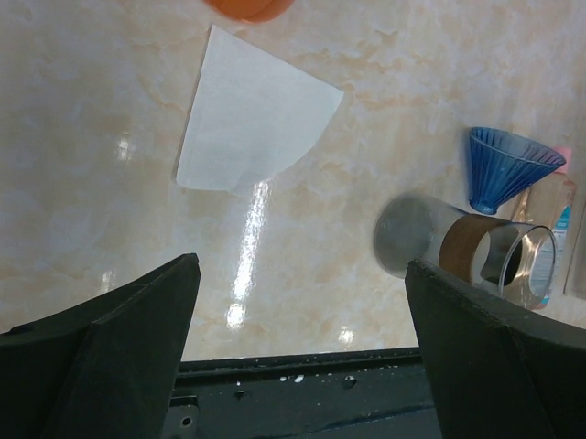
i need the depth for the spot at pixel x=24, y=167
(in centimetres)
21.2 cm, roughly.
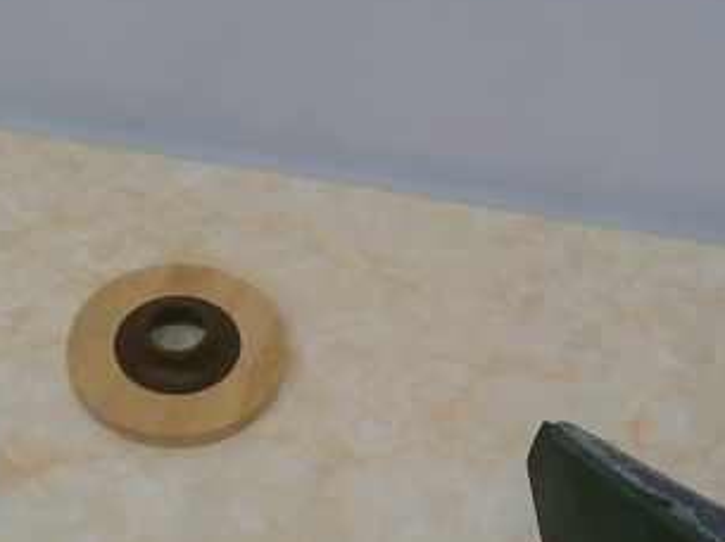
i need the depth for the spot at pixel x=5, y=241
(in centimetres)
55.6 cm, roughly.
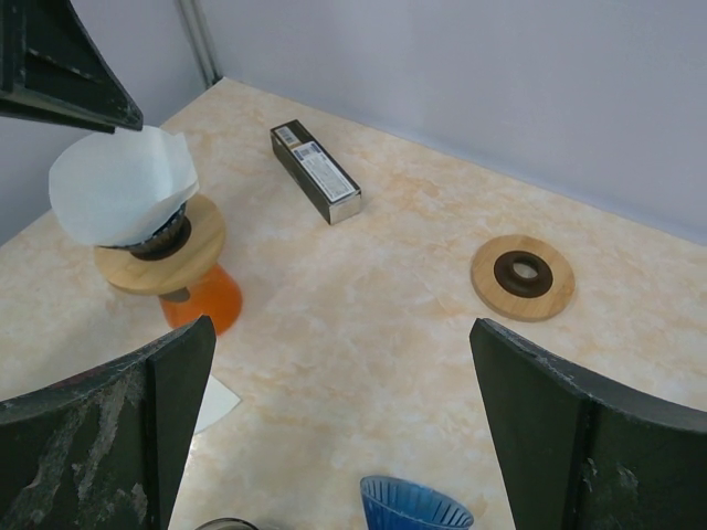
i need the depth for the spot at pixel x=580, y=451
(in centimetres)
8.1 cm, roughly.
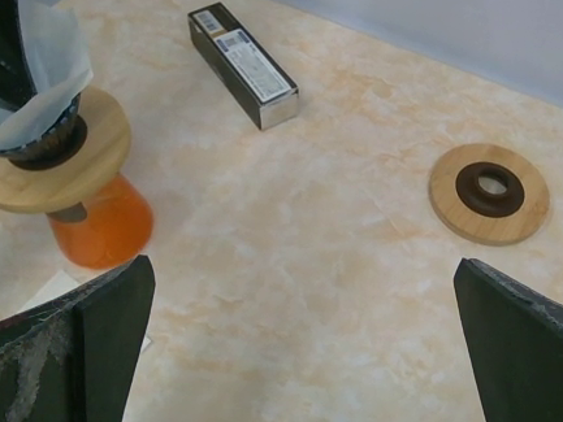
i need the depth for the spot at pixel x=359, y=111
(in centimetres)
58.5 cm, roughly.
